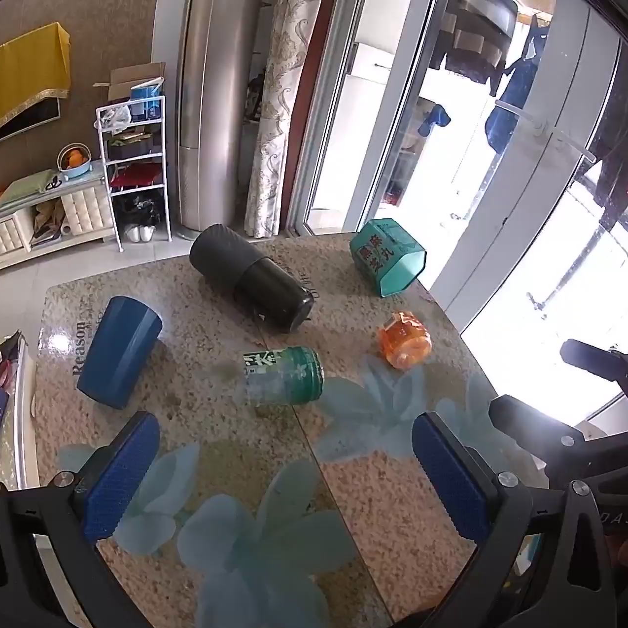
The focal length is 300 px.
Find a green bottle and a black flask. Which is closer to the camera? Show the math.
Green bottle: pixel (287, 376), depth ≈ 30.3 cm
Black flask: pixel (253, 279), depth ≈ 37.2 cm
Compare the depths: 30.3 < 37.2
Closer to the camera: green bottle
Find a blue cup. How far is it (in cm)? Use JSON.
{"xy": [120, 353], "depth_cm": 29.0}
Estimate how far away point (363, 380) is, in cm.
38.5
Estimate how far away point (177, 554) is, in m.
0.223
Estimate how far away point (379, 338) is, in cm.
43.1
